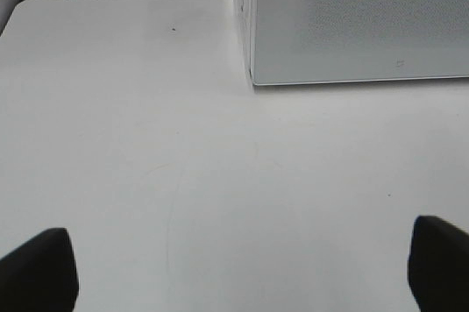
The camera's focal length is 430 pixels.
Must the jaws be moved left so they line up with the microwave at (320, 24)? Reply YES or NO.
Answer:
NO
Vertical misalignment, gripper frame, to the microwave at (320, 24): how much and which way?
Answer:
up: 1.6 inches
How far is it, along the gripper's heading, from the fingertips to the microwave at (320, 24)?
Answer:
about 15.6 inches
